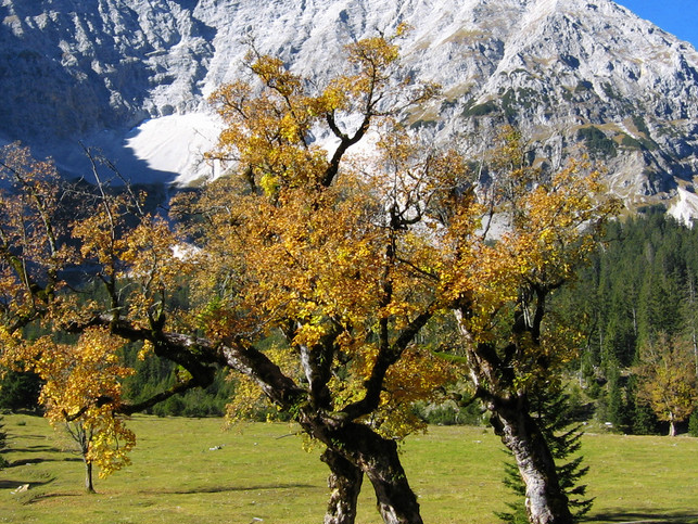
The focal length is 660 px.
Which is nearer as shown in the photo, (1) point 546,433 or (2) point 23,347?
(2) point 23,347

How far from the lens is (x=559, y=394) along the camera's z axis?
90.8 feet

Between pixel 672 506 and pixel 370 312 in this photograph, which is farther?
pixel 672 506

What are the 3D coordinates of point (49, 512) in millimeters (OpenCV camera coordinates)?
(-20735, 17308, 46237)

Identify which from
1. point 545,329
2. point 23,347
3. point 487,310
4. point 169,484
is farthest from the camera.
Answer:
point 169,484

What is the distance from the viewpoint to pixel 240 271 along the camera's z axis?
69.6 feet

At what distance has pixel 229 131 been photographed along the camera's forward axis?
2388cm

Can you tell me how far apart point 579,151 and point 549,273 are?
5236 millimetres

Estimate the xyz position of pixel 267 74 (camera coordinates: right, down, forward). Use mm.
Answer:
(-2878, -6658, 23140)

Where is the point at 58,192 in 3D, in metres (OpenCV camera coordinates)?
(-8.36, -2.00, 18.80)

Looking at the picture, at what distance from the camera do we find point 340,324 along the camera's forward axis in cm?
1883

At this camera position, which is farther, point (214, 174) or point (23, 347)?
point (214, 174)

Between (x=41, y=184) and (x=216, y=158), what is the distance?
733 centimetres

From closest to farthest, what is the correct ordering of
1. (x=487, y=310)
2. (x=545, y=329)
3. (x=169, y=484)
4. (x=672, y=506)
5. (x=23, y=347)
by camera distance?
(x=23, y=347), (x=487, y=310), (x=545, y=329), (x=672, y=506), (x=169, y=484)

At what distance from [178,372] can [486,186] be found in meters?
12.4

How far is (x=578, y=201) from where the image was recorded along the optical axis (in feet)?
73.0

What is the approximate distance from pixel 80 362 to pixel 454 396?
13.3 m

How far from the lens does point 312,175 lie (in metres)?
23.2

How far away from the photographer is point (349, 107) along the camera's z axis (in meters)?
26.5

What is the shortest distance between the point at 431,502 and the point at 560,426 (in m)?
20.3

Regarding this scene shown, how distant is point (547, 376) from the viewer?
24070mm

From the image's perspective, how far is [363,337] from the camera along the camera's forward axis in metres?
20.7

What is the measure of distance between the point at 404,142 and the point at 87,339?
11.3 m
